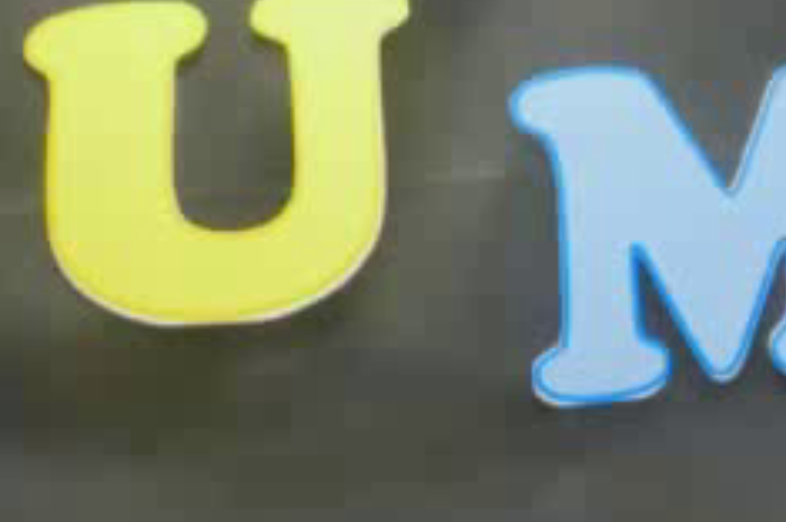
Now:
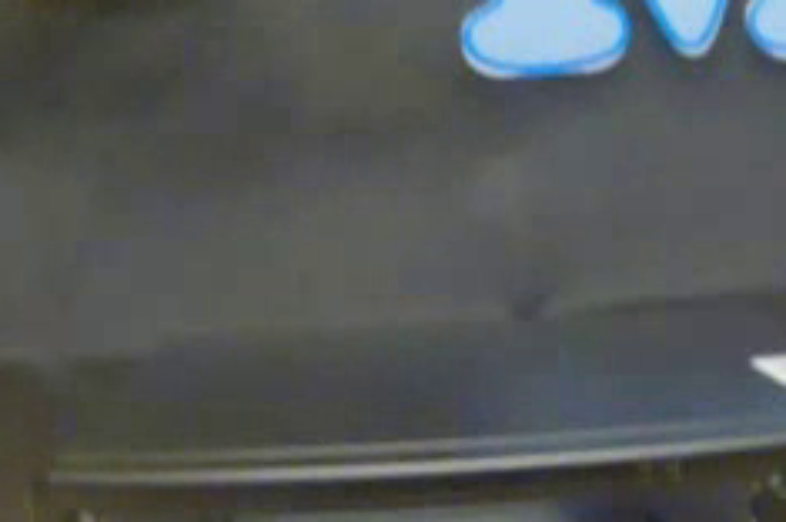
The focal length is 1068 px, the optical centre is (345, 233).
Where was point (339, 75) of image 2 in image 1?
[431, 404]
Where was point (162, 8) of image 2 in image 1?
[285, 344]
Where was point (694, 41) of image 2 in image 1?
[725, 369]
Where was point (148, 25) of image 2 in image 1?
[274, 357]
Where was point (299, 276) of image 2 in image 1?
out of view
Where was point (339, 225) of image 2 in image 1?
out of view
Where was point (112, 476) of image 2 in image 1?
out of view
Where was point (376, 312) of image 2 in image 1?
out of view
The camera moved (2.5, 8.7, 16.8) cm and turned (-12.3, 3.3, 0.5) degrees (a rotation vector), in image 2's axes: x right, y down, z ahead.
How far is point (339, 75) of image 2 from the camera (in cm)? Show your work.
Match in image 1: (431, 404)
Lens distortion: too large to triangulate
Depth ≈ 69.6 cm
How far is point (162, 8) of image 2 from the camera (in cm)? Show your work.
Match in image 1: (285, 344)
Lens distortion: too large to triangulate
Depth ≈ 68.3 cm
